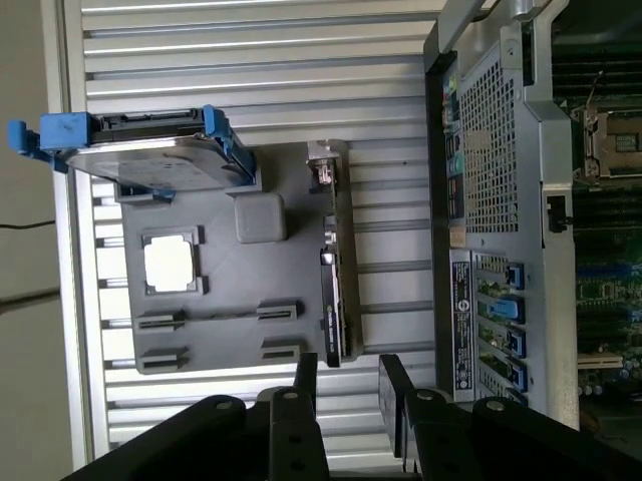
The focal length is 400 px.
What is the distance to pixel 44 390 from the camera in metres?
1.198

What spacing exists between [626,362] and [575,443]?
34.9 centimetres

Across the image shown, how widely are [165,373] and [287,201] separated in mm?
196

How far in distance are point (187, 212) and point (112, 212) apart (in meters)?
0.074

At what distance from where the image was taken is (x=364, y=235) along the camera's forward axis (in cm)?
37.8

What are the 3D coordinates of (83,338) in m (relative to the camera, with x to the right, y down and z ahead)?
(-0.232, 0.091, 0.382)

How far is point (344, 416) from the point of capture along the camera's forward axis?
15.07 inches

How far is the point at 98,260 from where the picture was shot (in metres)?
0.377

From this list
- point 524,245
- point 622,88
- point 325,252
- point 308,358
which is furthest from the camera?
point 622,88

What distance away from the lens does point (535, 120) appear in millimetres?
211

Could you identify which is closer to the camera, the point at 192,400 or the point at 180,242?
the point at 180,242

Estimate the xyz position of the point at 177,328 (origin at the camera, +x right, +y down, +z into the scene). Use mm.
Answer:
(-132, 76, 361)

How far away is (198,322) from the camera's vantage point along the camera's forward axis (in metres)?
0.373

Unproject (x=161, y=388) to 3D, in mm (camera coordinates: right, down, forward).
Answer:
(-155, 139, 381)

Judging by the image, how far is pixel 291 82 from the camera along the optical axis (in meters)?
0.376

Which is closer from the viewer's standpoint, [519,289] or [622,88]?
[519,289]

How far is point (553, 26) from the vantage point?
32.8 centimetres

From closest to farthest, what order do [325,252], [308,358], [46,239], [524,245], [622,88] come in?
[308,358]
[524,245]
[325,252]
[622,88]
[46,239]

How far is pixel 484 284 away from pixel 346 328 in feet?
0.400

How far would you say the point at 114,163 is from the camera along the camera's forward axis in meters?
0.252

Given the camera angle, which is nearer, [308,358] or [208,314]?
[308,358]

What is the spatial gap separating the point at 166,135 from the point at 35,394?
1359 millimetres

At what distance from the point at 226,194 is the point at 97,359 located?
203mm
